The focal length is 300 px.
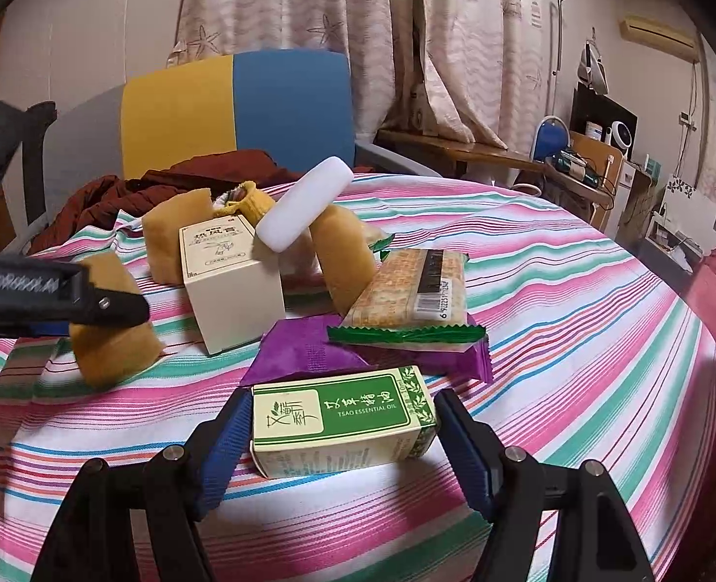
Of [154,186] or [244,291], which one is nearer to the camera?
[244,291]

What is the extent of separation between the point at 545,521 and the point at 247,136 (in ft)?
3.24

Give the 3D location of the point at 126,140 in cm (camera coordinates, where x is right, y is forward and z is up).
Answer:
(-70.1, 63.1, 48.6)

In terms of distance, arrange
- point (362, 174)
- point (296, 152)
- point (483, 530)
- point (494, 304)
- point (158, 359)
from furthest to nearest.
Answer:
1. point (296, 152)
2. point (362, 174)
3. point (494, 304)
4. point (158, 359)
5. point (483, 530)

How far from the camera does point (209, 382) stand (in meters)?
0.14

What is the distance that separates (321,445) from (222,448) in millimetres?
34

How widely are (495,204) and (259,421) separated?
1.542ft

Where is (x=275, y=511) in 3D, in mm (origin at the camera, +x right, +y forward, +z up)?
(-32, 92, -87)

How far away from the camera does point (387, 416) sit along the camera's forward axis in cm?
10.1

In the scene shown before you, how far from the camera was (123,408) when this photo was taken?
0.12m

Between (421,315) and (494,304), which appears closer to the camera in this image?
(421,315)

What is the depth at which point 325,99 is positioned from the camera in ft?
2.67

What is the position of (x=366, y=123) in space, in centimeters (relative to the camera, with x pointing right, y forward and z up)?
(3.7, 101.7, 64.0)

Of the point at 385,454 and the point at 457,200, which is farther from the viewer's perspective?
the point at 457,200

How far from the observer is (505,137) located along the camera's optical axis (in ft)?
3.94

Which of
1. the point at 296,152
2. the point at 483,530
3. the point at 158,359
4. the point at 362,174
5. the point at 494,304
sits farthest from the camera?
the point at 296,152

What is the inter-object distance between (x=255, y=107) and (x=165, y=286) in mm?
780

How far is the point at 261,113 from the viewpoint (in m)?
0.76

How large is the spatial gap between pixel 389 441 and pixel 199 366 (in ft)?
0.38

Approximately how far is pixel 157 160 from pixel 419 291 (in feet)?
3.08

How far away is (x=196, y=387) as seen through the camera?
0.14 m

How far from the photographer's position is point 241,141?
77.4cm

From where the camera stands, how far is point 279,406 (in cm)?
10.2
